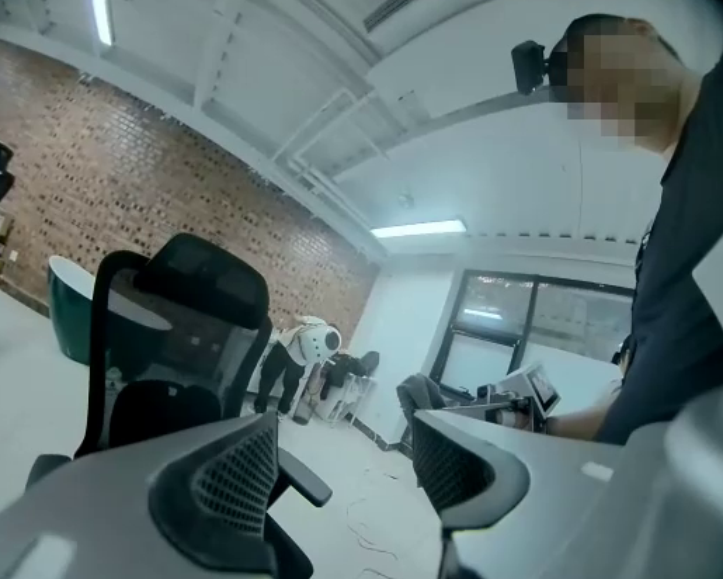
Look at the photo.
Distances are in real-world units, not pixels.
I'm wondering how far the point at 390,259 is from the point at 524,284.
2.06m
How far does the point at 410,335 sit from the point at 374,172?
2.04m
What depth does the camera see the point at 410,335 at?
2.75m
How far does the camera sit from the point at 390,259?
3.64m
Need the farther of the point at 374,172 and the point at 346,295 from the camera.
the point at 346,295
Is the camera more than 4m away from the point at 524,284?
nope
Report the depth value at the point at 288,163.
2.17m
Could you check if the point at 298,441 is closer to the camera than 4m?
yep
